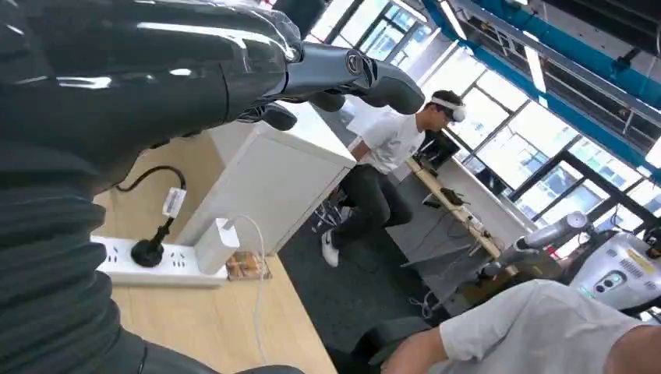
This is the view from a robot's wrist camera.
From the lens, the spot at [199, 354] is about 42.1 cm away.
